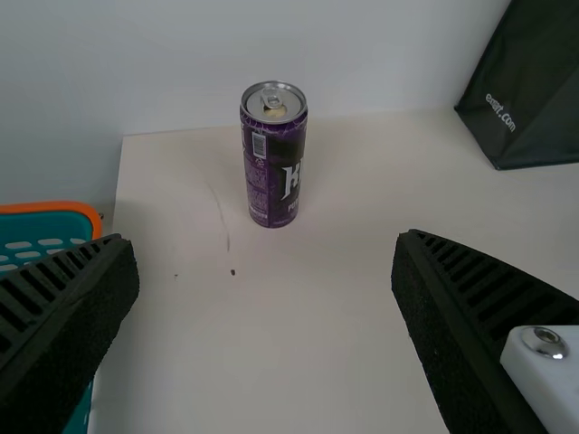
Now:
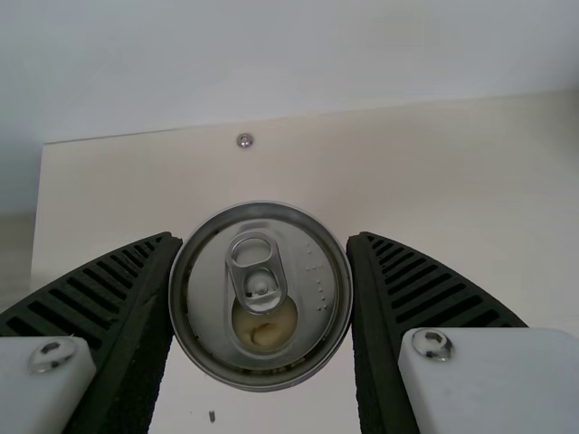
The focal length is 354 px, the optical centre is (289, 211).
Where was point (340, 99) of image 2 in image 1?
[308, 104]
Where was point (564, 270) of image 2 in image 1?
[448, 190]
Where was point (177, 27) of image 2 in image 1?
[225, 54]
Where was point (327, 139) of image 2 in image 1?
hidden
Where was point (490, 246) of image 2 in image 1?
[403, 179]
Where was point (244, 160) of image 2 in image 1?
hidden
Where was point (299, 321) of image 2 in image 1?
[286, 108]
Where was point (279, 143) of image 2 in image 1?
hidden
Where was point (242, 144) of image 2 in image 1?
hidden
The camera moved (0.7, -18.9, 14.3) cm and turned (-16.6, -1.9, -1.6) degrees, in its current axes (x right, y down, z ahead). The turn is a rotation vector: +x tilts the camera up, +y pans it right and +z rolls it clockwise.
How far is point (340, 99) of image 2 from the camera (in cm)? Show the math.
In image 1: (308, 104)
Lens distortion: small
Without the rotation = (308, 104) rotated by (16.6, 1.9, 1.6) degrees = (329, -22)
Disparity in y = -22 - 99 = -121 px
Pixels from centre = -22 - 211 = -233 px
Depth = (focal length × move down - pixels from centre × move ahead) / disparity = (354 × (-18.9) - (-233) × 14.3) / (-121) = (-6690.6 - (-3331.9)) / (-121) = -3358.7 / (-121) = 27.8 cm
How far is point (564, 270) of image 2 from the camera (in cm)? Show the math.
In image 1: (448, 190)
Lens distortion: small
Without the rotation = (448, 190) rotated by (16.6, 1.9, 1.6) degrees = (475, 86)
Disparity in y = 86 - 270 = -184 px
Pixels from centre = 86 - 211 = -125 px
Depth = (focal length × move down - pixels from centre × move ahead) / disparity = (354 × (-18.9) - (-125) × 14.3) / (-184) = (-6690.6 - (-1787.5)) / (-184) = -4903.1 / (-184) = 26.6 cm
